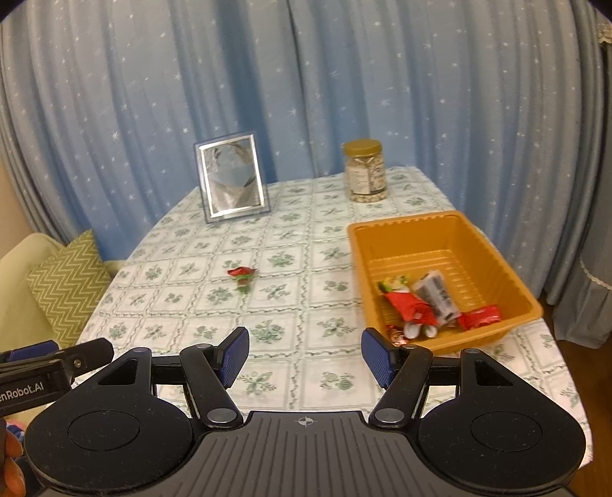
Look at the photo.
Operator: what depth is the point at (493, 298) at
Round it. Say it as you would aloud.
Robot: thirty-four centimetres
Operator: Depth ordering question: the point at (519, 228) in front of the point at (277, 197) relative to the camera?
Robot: no
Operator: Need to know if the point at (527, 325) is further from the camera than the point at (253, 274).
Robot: no
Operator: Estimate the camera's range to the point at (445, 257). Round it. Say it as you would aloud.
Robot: forty-six centimetres
